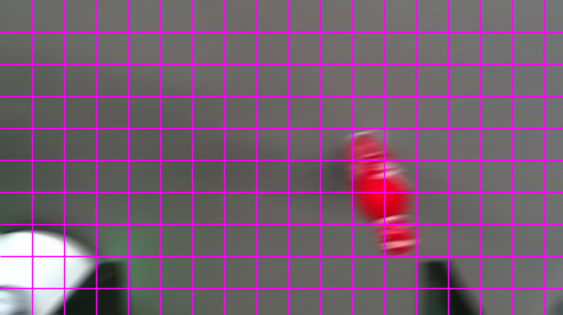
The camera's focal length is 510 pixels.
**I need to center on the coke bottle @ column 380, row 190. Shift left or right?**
Right

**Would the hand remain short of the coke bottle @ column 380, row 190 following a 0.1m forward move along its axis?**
Yes

